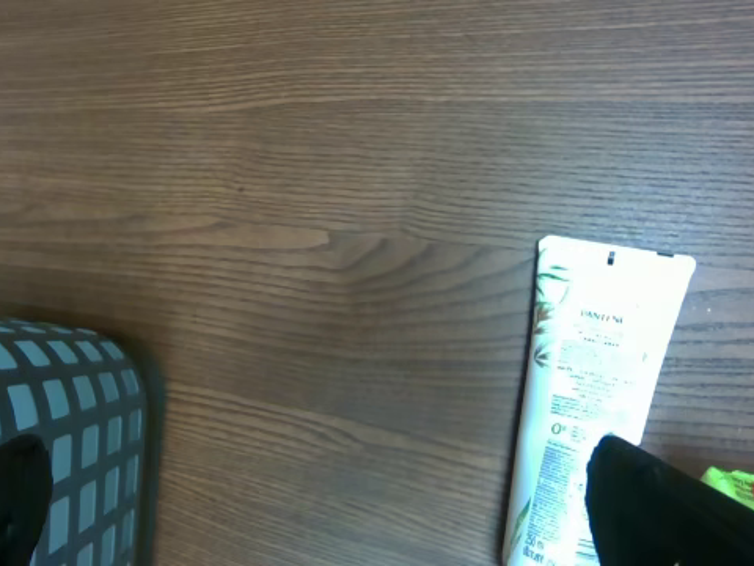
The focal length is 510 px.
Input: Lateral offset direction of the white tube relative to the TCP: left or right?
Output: right
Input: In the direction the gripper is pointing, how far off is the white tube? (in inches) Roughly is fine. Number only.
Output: 7
